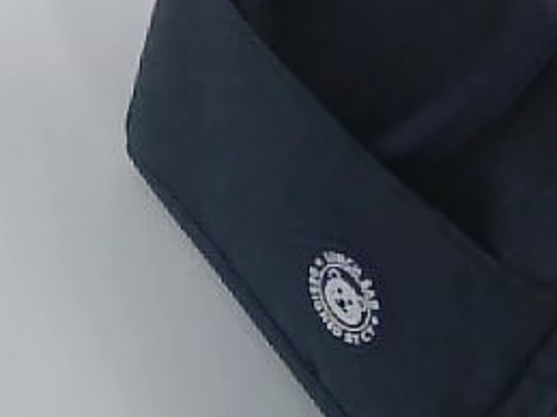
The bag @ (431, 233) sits 31.6 cm from the camera.
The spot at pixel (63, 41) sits 49.9 cm from the camera.
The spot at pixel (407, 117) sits 31.2 cm from the camera.
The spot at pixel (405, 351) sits 34.2 cm from the camera.
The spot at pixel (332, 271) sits 35.9 cm from the camera.
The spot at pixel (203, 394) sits 40.2 cm from the camera.
